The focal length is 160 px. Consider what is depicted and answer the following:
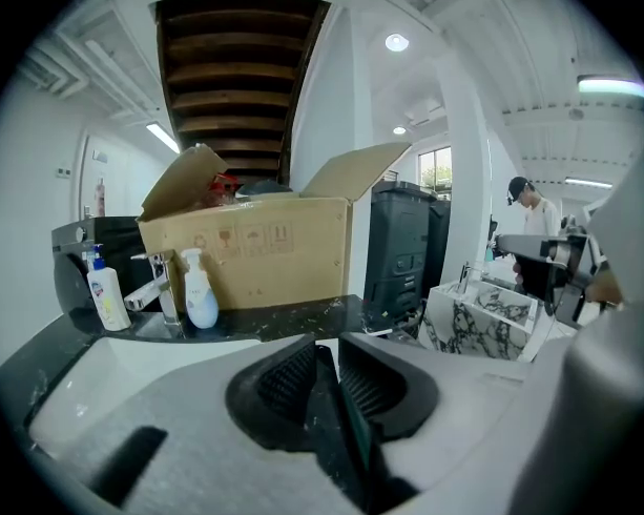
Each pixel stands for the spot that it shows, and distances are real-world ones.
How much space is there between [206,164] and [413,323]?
4.859 feet

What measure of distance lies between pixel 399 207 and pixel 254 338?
0.935m

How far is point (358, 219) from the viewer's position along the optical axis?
68.3cm

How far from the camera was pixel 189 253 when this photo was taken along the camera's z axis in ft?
0.857

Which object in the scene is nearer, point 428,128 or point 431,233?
point 431,233

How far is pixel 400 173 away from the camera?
17.809 feet

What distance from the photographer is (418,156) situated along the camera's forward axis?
5228 mm

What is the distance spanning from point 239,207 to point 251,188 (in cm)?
99.6

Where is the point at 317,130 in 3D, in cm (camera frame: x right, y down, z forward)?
(-3.2, -94.1, 99.7)

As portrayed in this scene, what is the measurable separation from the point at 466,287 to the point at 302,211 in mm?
948

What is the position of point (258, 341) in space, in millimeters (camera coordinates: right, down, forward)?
(-123, 164, 278)

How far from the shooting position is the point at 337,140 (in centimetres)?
73.5

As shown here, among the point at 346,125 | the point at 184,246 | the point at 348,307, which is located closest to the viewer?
the point at 184,246

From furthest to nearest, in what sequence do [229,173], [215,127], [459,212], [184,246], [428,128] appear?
[428,128]
[229,173]
[215,127]
[459,212]
[184,246]

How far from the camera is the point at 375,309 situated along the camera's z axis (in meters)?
0.404

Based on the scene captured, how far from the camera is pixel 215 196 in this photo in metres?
0.597

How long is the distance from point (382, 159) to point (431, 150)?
22.311ft

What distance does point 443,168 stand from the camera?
14.598ft

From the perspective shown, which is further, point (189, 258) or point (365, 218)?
point (365, 218)

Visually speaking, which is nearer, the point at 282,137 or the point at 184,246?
the point at 184,246

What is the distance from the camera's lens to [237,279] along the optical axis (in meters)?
0.351

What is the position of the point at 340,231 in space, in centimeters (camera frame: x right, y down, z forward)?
(4.7, -6.4, 38.7)

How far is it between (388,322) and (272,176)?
2.316 metres
